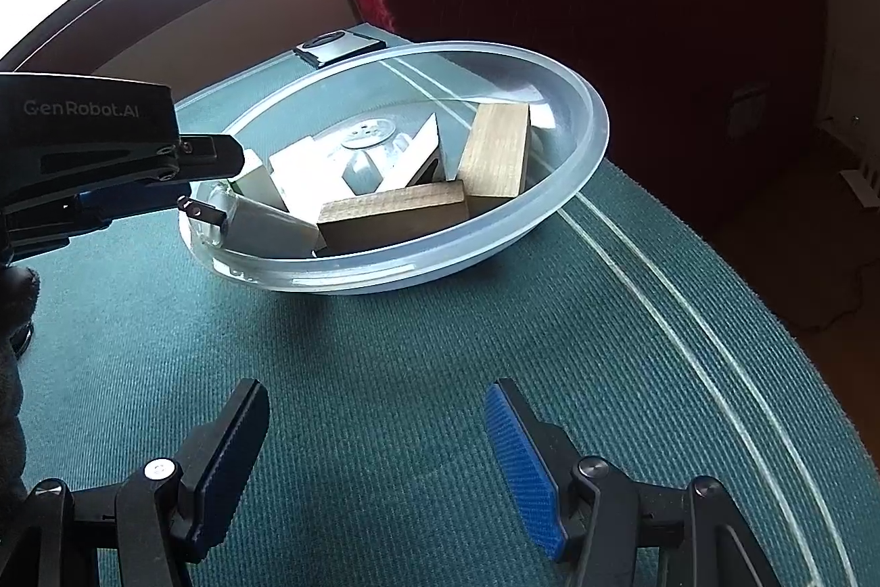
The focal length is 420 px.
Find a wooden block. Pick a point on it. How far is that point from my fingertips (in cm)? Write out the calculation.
Where the fingertips would meet: at (382, 390), depth ~ 12.9 cm
Wooden block: at (378, 219), depth ~ 16.1 cm
Forward = object depth - fingertip depth = 16.1 - 12.9 = 3.2 cm
Right of the fingertips ~ -0.1 cm
Down from the fingertips ~ -5.8 cm
Distance = sqrt(forward**2 + right**2 + down**2) = sqrt(3.2**2 + (-0.1)**2 + (-5.8)**2) = 6.6 cm
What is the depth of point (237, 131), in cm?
25.4
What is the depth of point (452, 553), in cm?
9.7
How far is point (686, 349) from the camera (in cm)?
11.4
